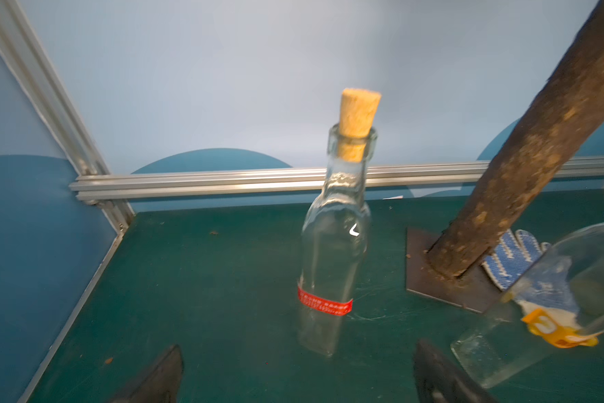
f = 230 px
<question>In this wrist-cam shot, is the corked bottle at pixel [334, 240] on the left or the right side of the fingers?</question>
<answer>Right.</answer>
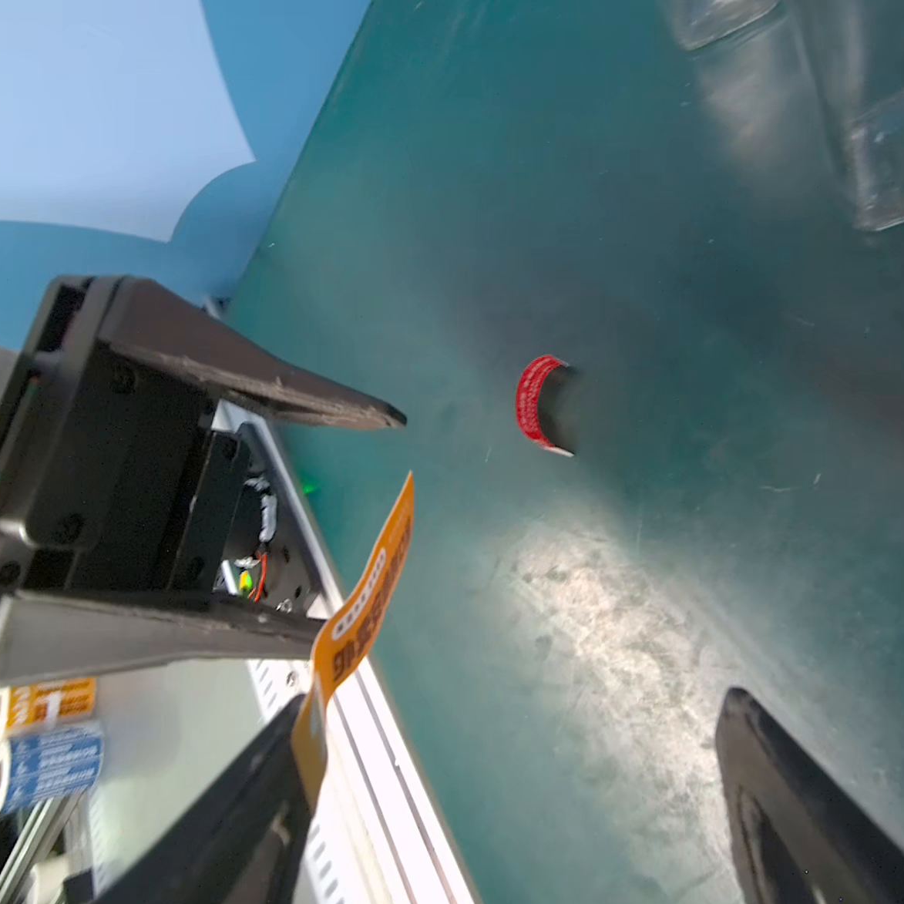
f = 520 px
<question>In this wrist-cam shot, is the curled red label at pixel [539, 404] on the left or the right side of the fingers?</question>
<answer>Right.</answer>
